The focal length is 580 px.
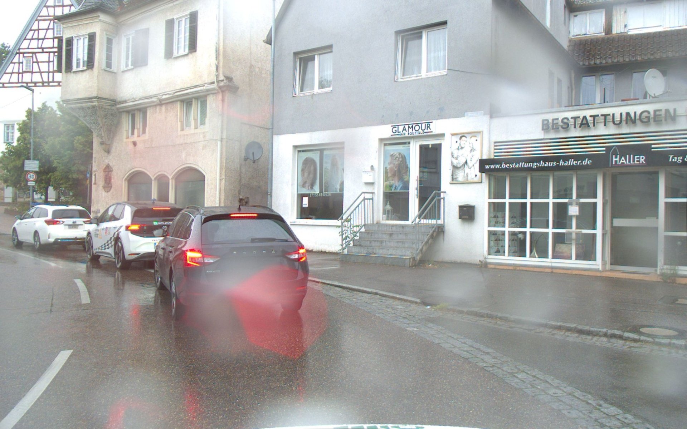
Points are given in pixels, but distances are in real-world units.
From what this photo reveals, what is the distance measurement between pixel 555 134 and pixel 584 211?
1.88 meters

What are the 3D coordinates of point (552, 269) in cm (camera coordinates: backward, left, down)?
(-1333, -469, 128)

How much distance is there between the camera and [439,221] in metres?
15.7

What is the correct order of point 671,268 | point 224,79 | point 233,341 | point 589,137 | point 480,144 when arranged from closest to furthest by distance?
point 233,341 < point 671,268 < point 589,137 < point 480,144 < point 224,79

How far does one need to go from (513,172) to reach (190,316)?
9391mm

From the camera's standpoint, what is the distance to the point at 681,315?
8262 mm

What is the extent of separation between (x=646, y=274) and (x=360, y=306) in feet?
23.2

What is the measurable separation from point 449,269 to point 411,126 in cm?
391

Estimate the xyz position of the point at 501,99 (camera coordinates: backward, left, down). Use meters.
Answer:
(-15.35, -4.06, -2.82)

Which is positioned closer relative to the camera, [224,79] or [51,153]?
[224,79]

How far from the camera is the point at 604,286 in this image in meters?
10.9

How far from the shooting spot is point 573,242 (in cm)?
1326

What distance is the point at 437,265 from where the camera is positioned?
571 inches

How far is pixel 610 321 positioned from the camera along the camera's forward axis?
7.83m

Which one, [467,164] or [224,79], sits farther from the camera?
[224,79]

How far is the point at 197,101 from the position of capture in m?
22.2

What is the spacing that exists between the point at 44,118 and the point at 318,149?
1284 inches

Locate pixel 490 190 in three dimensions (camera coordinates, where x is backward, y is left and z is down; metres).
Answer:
(-14.31, -3.49, -0.48)

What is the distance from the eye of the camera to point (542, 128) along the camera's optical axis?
45.9ft

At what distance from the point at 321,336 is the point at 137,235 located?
24.1 ft

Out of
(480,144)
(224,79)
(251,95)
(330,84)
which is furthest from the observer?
(251,95)

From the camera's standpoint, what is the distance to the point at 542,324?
25.5 feet

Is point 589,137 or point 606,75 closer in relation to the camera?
point 589,137
